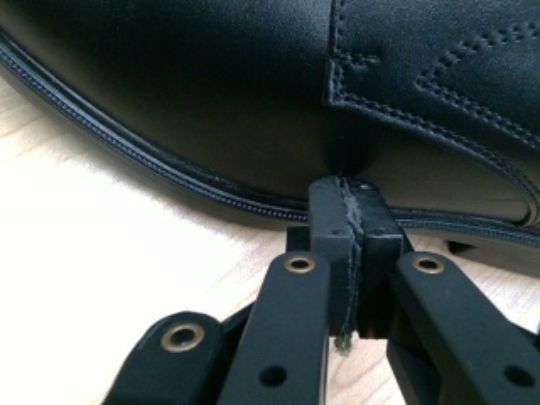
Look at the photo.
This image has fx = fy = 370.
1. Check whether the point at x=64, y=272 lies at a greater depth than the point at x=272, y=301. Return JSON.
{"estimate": true}
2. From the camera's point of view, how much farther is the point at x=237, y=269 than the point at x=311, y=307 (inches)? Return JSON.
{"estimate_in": 2.3}
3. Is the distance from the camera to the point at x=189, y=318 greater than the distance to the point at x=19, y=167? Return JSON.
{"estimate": false}
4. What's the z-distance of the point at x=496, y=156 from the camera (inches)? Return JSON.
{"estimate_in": 3.4}
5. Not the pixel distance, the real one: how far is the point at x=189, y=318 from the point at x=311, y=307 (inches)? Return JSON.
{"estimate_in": 0.8}
